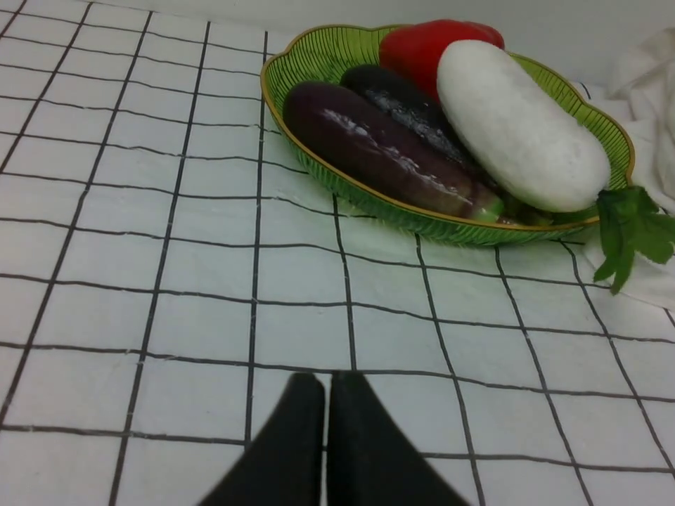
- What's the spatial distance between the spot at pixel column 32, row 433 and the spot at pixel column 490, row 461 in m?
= 0.183
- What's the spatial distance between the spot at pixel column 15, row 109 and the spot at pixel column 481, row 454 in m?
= 0.331
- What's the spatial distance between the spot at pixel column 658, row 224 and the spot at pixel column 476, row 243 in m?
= 0.098
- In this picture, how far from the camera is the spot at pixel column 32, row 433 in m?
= 0.234
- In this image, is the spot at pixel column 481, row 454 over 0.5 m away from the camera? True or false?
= false
